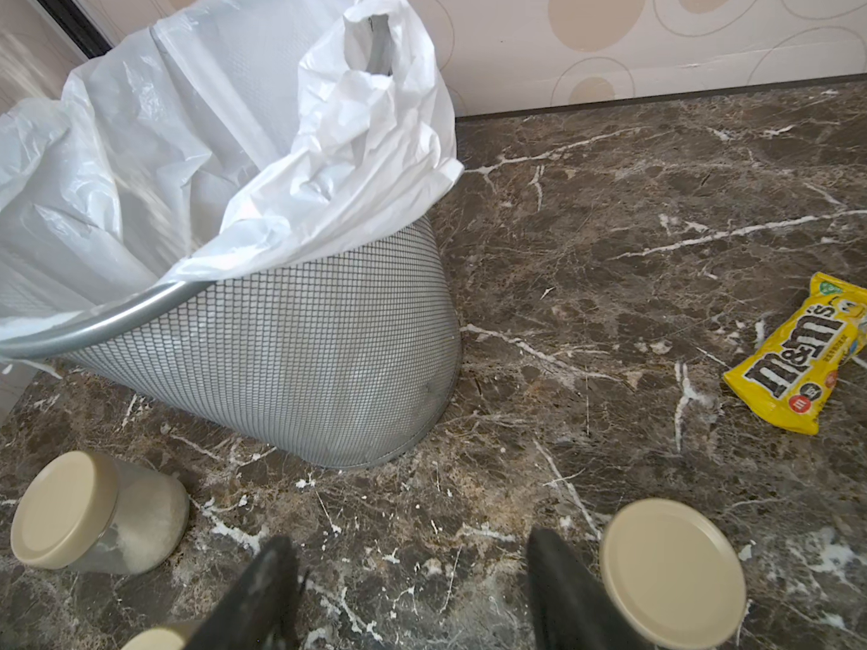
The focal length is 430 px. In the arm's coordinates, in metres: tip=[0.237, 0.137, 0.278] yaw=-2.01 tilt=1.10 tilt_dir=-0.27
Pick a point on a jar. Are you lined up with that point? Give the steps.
Jar: pixel (99, 518)
Going straight down, the gripper lands at: (532, 609)
Offset right in the picture ≈ -0.317 m
Offset up in the picture ≈ 0.052 m
Picture right, in the arm's axes = (cos(yaw), sin(yaw)) = (cos(-2.01), sin(-2.01)) = (-0.425, -0.905)
Picture up, in the arm's axes = (-sin(yaw), cos(yaw)) = (0.905, -0.425)
Move = offset right × picture right + offset up × picture up = -0.317 × (-0.425, -0.905) + 0.052 × (0.905, -0.425) = (0.182, 0.265) m
Target = tip + move = (0.237, 0.137) + (0.182, 0.265) = (0.419, 0.402) m
Length of the move = √(0.182² + 0.265²) = 0.321 m
Lined up (within 0.02 m)? 0.321 ≥ 0.02, so no
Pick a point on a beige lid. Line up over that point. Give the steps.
Beige lid: pixel (154, 648)
Going straight down, the gripper lands at: (532, 609)
Offset right in the picture ≈ -0.219 m
Offset up in the picture ≈ -0.022 m
Picture right, in the arm's axes = (cos(yaw), sin(yaw)) = (cos(-2.01), sin(-2.01)) = (-0.425, -0.905)
Picture up, in the arm's axes = (-sin(yaw), cos(yaw)) = (0.905, -0.425)
Move = offset right × picture right + offset up × picture up = -0.219 × (-0.425, -0.905) + (-0.022) × (0.905, -0.425) = (0.073, 0.208) m
Target = tip + move = (0.237, 0.137) + (0.073, 0.208) = (0.310, 0.345) m
Length of the move = √(0.073² + 0.208²) = 0.220 m
Lined up before the move (within 0.02 m)? 0.220 ≥ 0.02, so no
